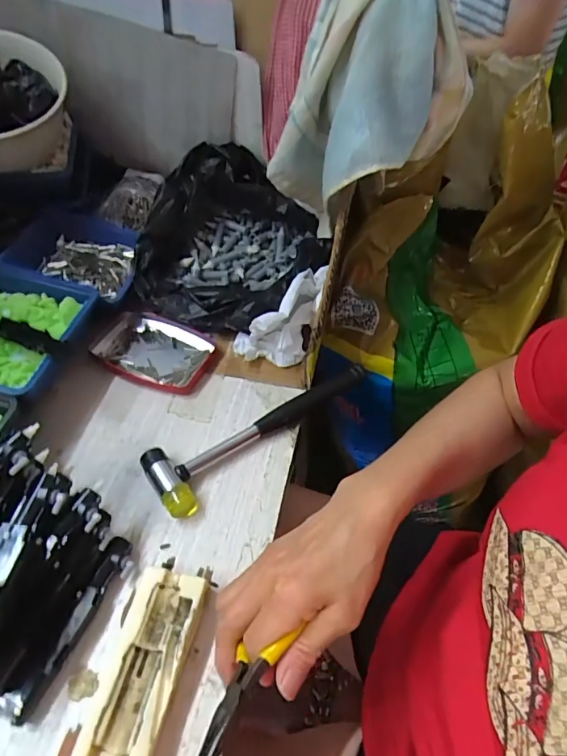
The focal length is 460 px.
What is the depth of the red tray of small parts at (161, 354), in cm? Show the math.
Edge pixels: (106, 334), (205, 374)
True size parallel to the image plane ≈ 11.3 cm
Apparent size = √((205 − 106)² + (374 − 334)²) = 107 px
Depth = focal length × true size / apparent size = 460 × 11.3 / 107 = 48.6 cm
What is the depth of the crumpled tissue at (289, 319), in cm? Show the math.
Edge pixels: (238, 355), (327, 266)
True size parallel to the image plane ≈ 13.5 cm
Apparent size = √((327 − 238)² + (355 − 266)²) = 126 px
Depth = focal length × true size / apparent size = 460 × 13.5 / 126 = 49.3 cm
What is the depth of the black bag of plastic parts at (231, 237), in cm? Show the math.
Edge pixels: (144, 308), (271, 184)
True size parallel to the image plane ≈ 20.9 cm
Apparent size = √((271 − 144)² + (308 − 184)²) = 177 px
Depth = focal length × true size / apparent size = 460 × 20.9 / 177 = 54.3 cm
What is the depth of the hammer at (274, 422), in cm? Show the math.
Edge pixels: (141, 467), (363, 376)
True size parallel to the image plane ≈ 22.5 cm
Apparent size = √((363 − 141)² + (467 − 376)²) = 240 px
Depth = focal length × true size / apparent size = 460 × 22.5 / 240 = 43.1 cm
